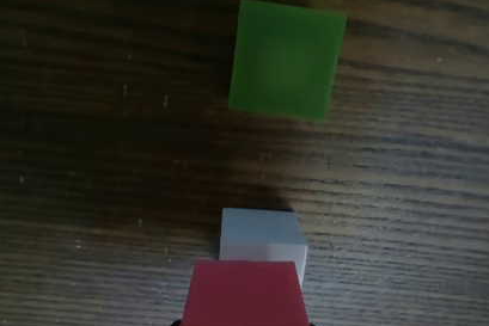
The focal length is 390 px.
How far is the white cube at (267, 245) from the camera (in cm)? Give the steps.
Actual size ≈ 2.6 cm
Edges: (220, 242), (307, 249)
Apparent size = √((307 − 220)² + (249 − 242)²) = 87 px
Depth = focal length × actual size ÷ apparent size = 390 × 2.6 ÷ 87 = 11.7 cm
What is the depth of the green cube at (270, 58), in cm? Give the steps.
Actual size ≈ 2.6 cm
Edges: (234, 53), (336, 68)
Apparent size = √((336 − 234)² + (68 − 53)²) = 103 px
Depth = focal length × actual size ÷ apparent size = 390 × 2.6 ÷ 103 = 9.8 cm
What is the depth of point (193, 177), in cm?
13.2
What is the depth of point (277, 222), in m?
0.127
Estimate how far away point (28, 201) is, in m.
0.133
